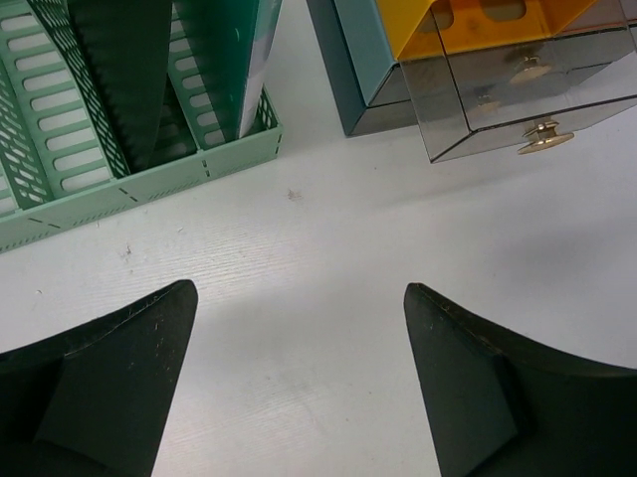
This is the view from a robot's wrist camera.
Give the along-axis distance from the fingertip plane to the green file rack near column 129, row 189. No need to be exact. 19 centimetres
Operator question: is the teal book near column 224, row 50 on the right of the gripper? no
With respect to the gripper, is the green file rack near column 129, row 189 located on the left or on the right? left
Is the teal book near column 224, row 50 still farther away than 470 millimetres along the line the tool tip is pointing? no
